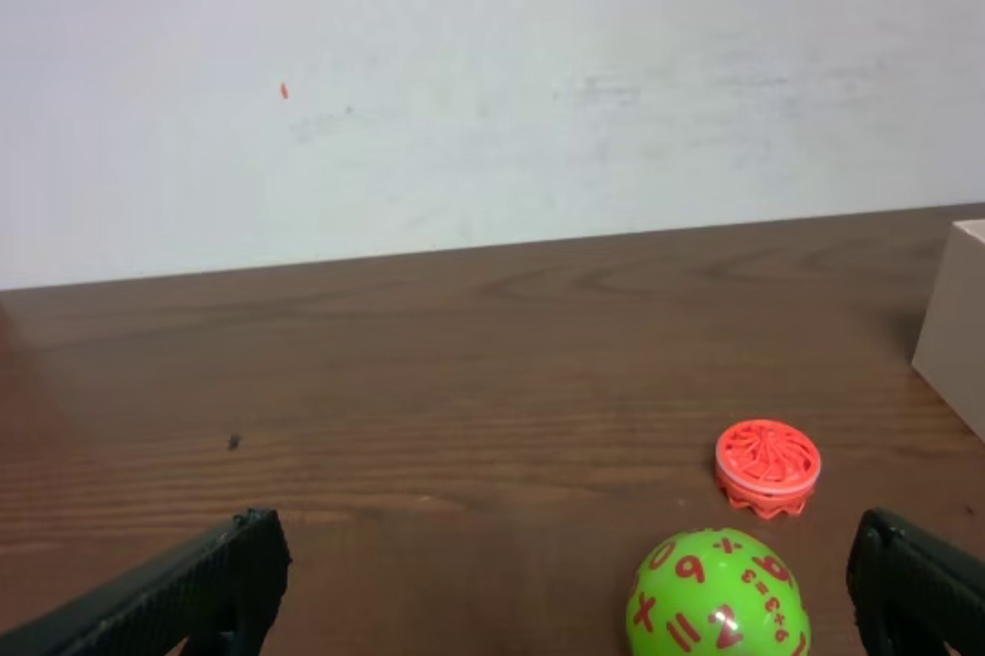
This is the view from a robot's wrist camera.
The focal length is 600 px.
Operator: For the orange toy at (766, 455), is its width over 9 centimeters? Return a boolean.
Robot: false
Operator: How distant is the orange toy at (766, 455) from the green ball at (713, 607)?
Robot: approx 124 millimeters
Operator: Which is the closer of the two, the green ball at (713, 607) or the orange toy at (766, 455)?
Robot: That's the green ball.
